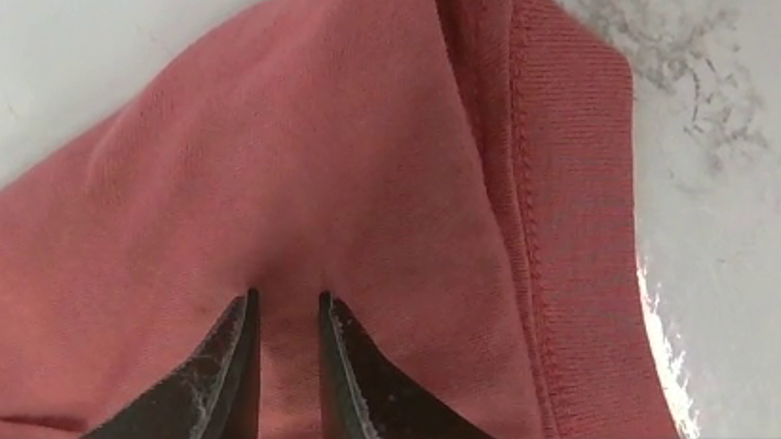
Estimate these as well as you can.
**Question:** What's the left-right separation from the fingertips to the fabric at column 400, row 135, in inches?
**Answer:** Right 0.8 in.

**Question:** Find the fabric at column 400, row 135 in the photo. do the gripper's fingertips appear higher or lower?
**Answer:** Lower.

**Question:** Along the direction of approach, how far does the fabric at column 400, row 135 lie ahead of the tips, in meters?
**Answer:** ~0.016 m.

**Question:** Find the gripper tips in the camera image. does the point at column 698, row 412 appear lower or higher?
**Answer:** Lower.

